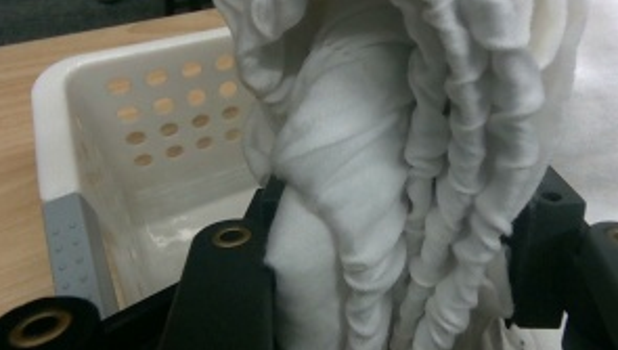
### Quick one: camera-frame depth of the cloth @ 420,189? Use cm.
About 7.4 cm from the camera.

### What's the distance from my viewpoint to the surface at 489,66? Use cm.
5.8 cm.

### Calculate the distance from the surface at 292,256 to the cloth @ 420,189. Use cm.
It's about 2.3 cm.

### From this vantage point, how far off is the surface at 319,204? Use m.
Roughly 0.076 m.

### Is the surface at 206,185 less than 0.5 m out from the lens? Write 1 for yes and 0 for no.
1

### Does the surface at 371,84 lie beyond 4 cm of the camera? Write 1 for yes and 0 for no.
1

